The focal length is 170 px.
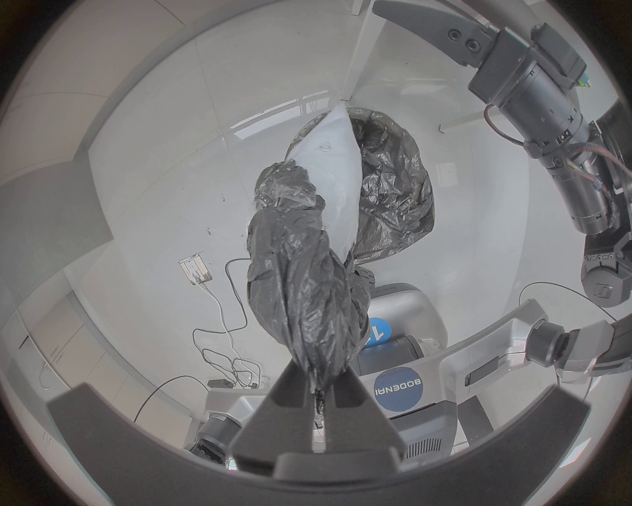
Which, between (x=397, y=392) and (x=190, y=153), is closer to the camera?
(x=397, y=392)

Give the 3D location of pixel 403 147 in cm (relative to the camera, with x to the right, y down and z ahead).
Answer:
(13.7, -16.5, 22.3)

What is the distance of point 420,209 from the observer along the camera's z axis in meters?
0.24

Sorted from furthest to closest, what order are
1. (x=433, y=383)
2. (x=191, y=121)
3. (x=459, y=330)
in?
1. (x=459, y=330)
2. (x=191, y=121)
3. (x=433, y=383)

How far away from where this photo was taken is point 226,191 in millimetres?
480

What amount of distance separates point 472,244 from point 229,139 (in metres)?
0.98

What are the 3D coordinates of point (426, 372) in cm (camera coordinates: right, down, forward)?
(17.8, 19.1, 20.9)

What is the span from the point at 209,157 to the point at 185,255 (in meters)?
0.38

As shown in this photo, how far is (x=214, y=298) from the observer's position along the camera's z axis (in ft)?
2.13

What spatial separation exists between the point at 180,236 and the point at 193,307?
35.1cm

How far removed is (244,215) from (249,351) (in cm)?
70.9

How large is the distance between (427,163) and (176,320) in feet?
4.29

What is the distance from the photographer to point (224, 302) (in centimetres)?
65.8

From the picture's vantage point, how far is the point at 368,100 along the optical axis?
0.38 m

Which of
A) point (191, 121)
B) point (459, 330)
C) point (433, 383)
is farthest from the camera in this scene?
point (459, 330)

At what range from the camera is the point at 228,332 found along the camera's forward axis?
73.5 cm

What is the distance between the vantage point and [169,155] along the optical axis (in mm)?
414

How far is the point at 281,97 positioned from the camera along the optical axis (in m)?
0.37

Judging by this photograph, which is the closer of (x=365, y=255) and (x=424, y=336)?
(x=365, y=255)

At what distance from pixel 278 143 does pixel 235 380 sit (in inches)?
54.29

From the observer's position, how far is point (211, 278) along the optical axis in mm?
609

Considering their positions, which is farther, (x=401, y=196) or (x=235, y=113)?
(x=235, y=113)

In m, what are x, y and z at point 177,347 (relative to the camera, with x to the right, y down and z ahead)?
(-0.886, 0.605, 0.820)
